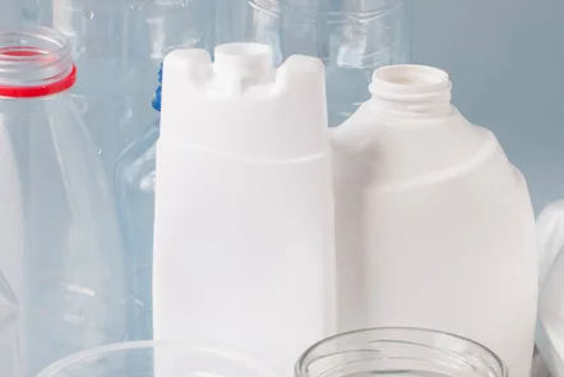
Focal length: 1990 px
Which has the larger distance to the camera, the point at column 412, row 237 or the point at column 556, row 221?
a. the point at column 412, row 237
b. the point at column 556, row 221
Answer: b.
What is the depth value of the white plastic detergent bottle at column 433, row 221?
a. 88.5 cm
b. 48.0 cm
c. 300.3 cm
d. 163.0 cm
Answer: a.
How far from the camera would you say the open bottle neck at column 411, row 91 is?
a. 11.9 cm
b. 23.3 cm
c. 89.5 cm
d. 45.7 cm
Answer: c.
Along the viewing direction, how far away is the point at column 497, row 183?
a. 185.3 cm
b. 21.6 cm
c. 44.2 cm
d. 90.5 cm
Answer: d.
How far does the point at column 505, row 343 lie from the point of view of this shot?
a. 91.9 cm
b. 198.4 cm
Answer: a.
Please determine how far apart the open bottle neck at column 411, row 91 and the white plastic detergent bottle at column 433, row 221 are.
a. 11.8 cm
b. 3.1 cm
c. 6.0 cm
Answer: c.
